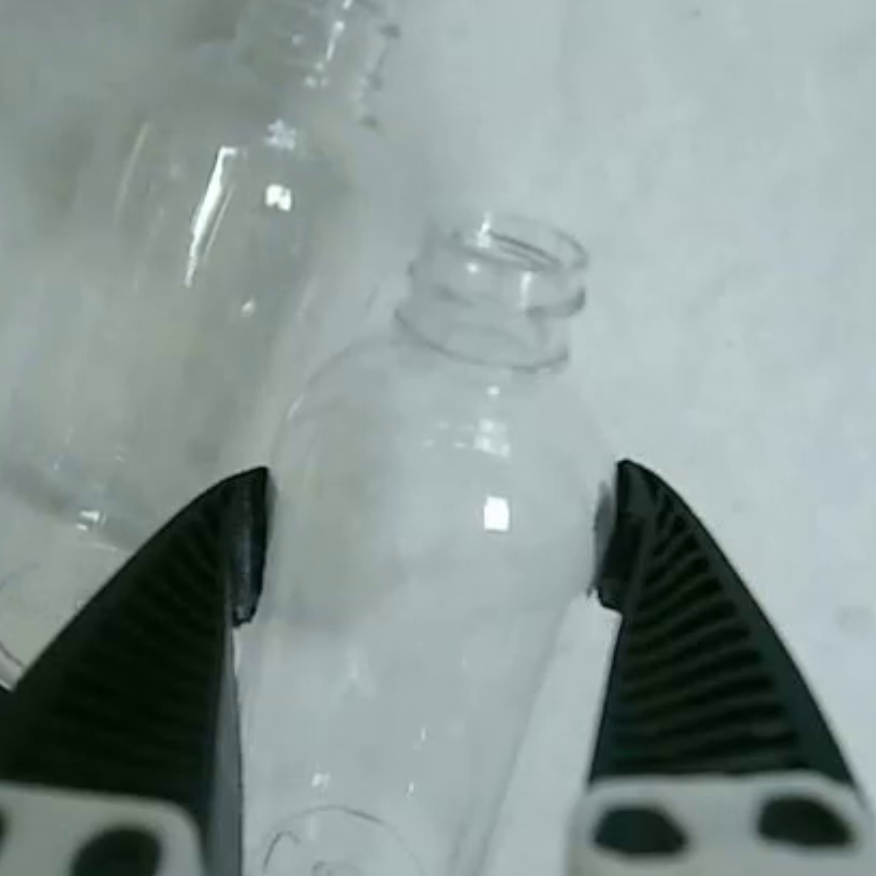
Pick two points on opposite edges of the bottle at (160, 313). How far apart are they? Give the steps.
Real span ≈ 4.0 cm
Edge pixels: (52, 267), (271, 361)
Span in the image = √((271 − 52)² + (361 − 267)²) = 238 px
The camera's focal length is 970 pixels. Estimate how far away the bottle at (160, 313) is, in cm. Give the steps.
Distance = focal length × real span ÷ span in the image = 970 × 4.0 ÷ 238 = 16.3 cm
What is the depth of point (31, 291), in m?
0.17
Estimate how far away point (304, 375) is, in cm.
17.5
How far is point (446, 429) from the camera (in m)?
0.17
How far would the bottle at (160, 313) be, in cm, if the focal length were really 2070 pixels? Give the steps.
Distance = focal length × real span ÷ span in the image = 2070 × 4.0 ÷ 238 = 34.8 cm
